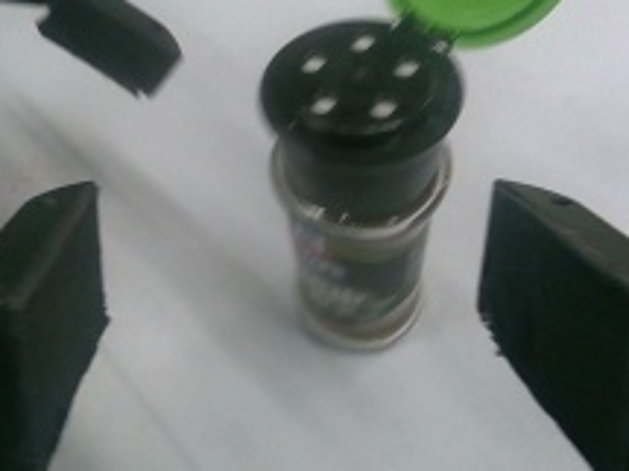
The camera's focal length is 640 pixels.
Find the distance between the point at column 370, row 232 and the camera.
Approx. 6 in.
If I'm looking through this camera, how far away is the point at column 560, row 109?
Approx. 10 in.
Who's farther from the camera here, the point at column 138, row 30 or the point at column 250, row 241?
The point at column 250, row 241.
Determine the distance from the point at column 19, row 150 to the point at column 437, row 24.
Approx. 8 in.
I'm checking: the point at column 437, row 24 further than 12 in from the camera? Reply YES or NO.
NO.
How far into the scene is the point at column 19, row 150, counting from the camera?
Approx. 10 in.
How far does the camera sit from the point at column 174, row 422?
Approx. 8 in.
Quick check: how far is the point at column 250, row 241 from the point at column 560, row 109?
Approx. 5 in.
